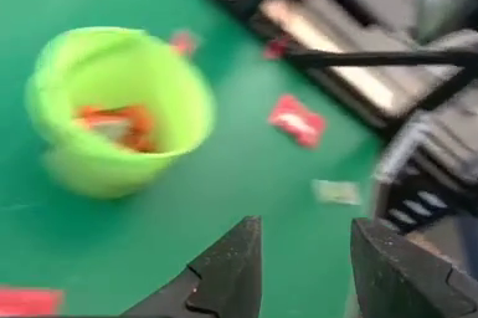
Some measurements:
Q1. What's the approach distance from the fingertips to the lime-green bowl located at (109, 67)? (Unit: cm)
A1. Around 32.6 cm

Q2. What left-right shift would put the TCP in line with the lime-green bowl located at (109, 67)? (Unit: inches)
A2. Left 7.0 in

